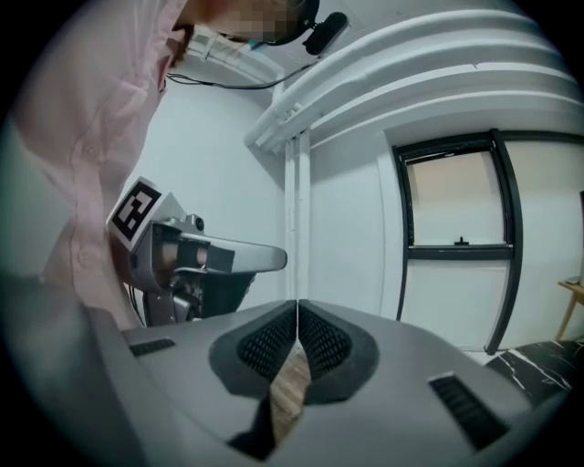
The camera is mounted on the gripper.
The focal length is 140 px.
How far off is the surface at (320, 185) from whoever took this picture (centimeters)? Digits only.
119.8
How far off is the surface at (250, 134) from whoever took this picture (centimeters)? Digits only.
111.8
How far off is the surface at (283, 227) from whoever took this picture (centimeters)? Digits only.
153.6
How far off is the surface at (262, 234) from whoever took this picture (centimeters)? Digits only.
135.5
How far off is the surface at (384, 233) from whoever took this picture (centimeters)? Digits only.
81.4
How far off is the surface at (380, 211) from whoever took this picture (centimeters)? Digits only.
83.6
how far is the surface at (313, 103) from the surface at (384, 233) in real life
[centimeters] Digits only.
106.4
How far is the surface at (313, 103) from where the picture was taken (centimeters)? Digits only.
80.0
